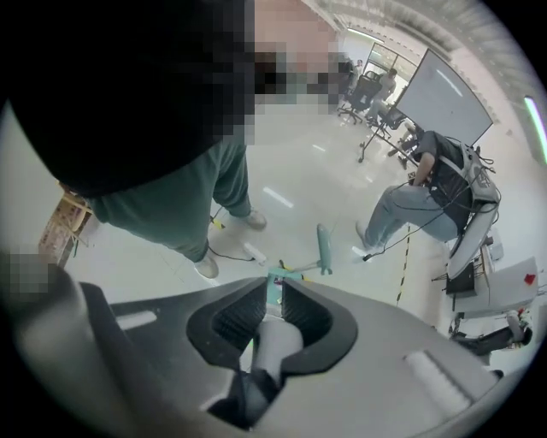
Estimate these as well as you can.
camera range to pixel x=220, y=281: 0.80 m
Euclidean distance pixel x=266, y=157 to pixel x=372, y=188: 1.36 m
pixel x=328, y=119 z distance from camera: 2.09 m
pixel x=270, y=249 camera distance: 0.94 m
